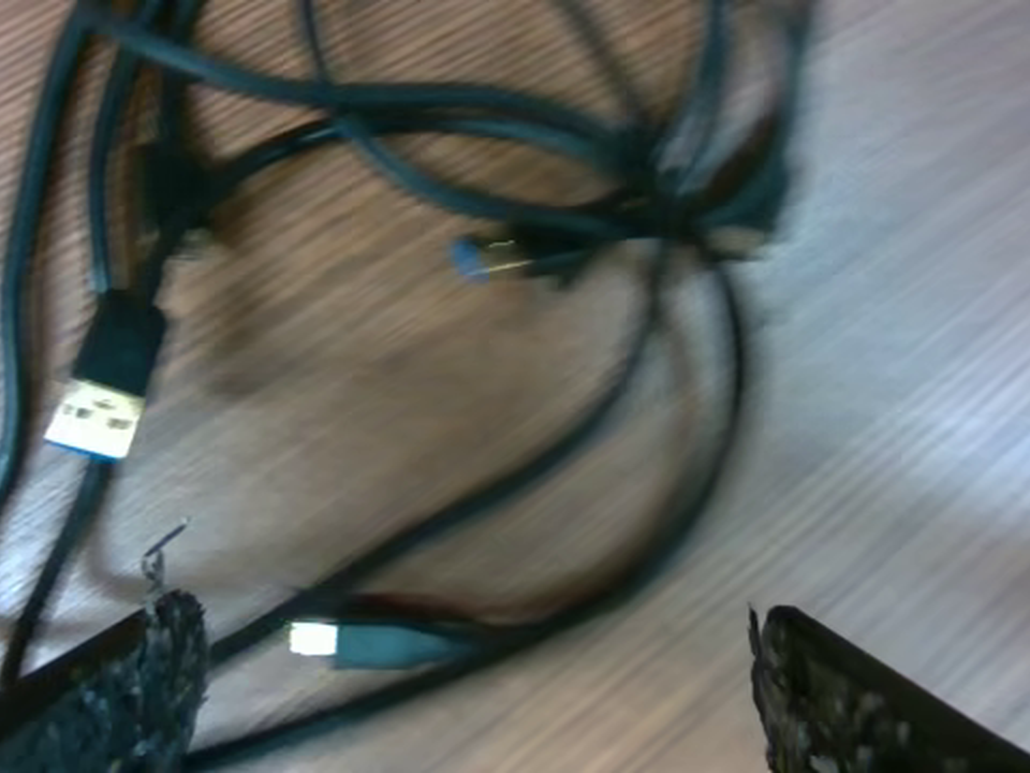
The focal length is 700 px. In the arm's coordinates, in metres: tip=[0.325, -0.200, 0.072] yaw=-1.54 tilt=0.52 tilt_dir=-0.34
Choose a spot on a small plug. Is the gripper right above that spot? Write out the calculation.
Small plug: pixel (95, 419)
Going straight down, the gripper lands at: (418, 528)
Offset right in the image ~ -0.063 m
Offset up in the image ~ 0.028 m
Image right, in the arm's axes = (cos(yaw), sin(yaw)) = (cos(-1.54), sin(-1.54)) = (0.031, -1.000)
Image up, in the arm's axes = (-sin(yaw), cos(yaw)) = (1.000, 0.031)
Move = offset right * image right + offset up * image up = -0.063 * (0.031, -1.000) + 0.028 * (1.000, 0.031) = (0.026, 0.064) m
Goal = tip + move = (0.325, -0.200) + (0.026, 0.064) = (0.351, -0.136) m
Distance to move = sqrt(0.026**2 + 0.064**2) = 0.069 m
Lined up (within 0.02 m)? 0.069 >= 0.02, so no
